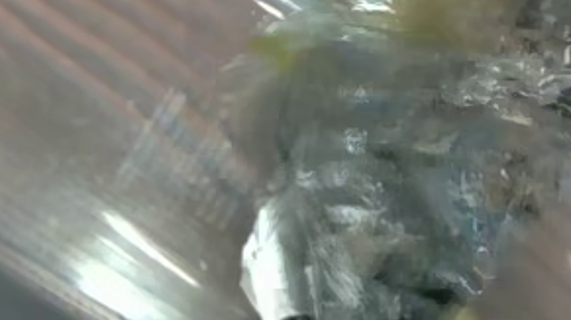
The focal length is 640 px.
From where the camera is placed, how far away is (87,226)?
213 millimetres

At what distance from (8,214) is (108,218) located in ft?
0.10

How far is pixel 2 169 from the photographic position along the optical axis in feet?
0.69

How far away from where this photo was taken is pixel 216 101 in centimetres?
21.2

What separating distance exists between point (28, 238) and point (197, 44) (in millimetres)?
82

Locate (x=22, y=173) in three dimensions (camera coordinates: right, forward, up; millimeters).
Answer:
(-83, 212, -4)

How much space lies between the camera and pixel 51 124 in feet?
0.69

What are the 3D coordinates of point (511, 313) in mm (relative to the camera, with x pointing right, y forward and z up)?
(79, 219, -53)

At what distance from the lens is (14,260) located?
214 mm

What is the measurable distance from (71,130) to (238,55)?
5.8 centimetres

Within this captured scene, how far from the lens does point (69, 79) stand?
210 mm

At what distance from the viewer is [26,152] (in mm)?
212

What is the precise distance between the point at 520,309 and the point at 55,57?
0.581 ft

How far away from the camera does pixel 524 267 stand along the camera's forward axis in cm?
21.8

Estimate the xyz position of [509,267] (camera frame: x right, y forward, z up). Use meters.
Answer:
(0.078, 0.218, -0.038)

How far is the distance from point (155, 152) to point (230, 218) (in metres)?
0.03

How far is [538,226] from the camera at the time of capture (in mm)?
217
